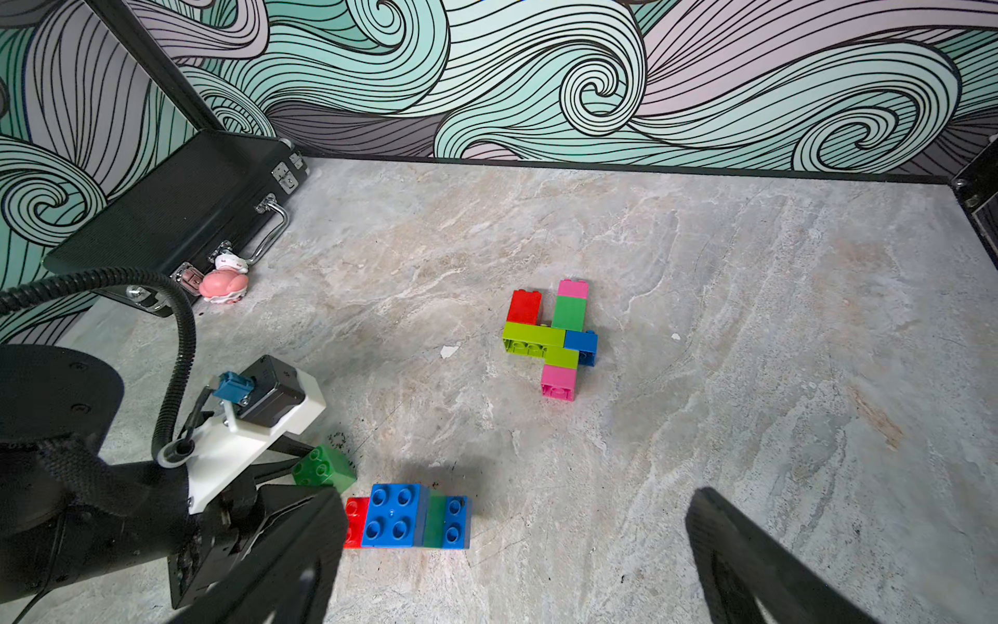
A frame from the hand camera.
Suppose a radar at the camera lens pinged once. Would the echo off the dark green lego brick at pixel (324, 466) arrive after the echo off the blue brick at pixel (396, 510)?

yes

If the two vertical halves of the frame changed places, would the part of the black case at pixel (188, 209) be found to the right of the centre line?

yes

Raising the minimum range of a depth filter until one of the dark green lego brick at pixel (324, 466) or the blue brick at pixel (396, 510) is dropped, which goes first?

the blue brick

